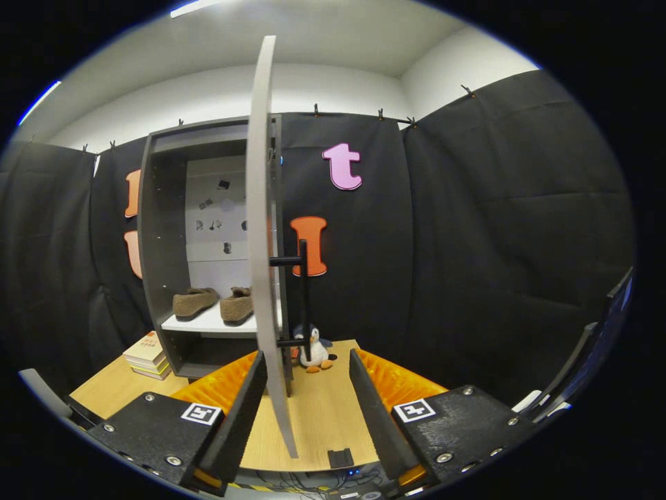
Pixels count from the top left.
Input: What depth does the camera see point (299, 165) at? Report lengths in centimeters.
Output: 94.9 cm.
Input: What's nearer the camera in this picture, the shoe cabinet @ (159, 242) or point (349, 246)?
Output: The shoe cabinet @ (159, 242).
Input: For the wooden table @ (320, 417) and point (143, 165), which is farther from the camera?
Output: The wooden table @ (320, 417).
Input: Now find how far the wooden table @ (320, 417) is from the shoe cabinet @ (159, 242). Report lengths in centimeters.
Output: 73.2 cm.
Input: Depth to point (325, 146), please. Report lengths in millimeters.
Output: 960 mm.
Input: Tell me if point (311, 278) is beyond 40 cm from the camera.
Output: Yep.
